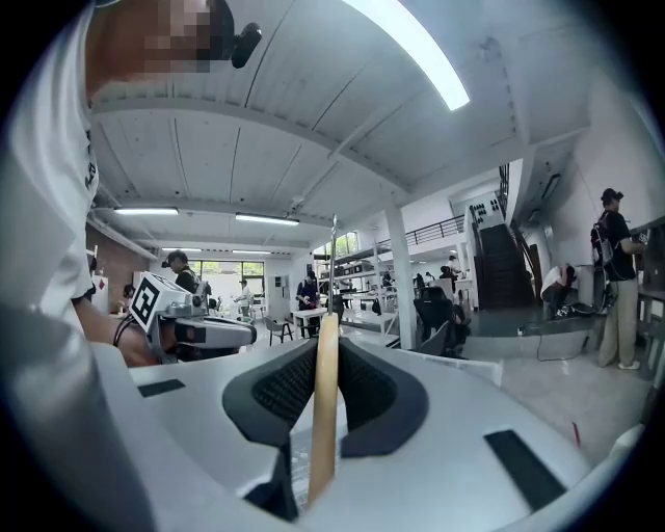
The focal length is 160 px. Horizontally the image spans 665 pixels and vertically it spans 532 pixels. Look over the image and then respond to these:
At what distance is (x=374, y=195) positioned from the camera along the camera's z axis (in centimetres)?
287.0

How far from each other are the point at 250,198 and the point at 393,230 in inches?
104.44

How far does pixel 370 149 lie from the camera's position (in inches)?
67.42

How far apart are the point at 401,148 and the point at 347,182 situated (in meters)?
0.998

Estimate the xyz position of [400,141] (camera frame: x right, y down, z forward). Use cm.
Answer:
(82.5, -149.5, 156.6)

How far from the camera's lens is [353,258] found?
3.355 metres

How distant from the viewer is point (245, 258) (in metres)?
5.370

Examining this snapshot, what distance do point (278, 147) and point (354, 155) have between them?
92.8 cm

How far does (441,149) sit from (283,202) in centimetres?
273.4

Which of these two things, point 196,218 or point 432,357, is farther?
point 196,218

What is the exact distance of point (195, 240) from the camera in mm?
3564

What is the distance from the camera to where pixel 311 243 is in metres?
5.226

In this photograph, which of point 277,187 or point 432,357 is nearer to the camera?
point 432,357

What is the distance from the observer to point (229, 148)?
1.395 metres

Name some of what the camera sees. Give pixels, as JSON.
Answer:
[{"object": "hanger", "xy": [324, 395]}]

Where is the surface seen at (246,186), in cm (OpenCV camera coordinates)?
(-138.8, -121.5, 216.6)

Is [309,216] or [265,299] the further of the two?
[265,299]

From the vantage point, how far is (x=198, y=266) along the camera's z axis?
14.855ft
